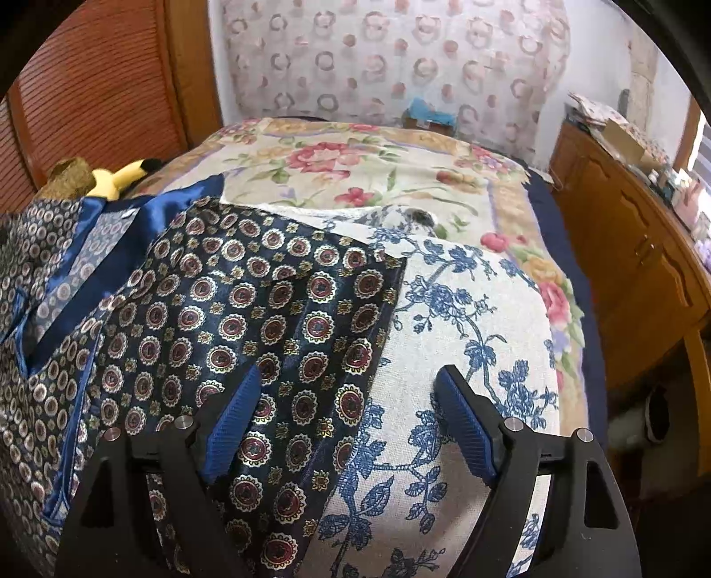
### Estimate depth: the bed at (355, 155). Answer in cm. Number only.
85.7

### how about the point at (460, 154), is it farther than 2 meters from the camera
no

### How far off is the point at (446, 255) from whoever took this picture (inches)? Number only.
6.5

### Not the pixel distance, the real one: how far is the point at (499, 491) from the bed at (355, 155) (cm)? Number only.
96.6

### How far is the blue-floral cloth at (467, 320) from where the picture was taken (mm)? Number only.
137

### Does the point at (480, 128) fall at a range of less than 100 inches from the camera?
yes

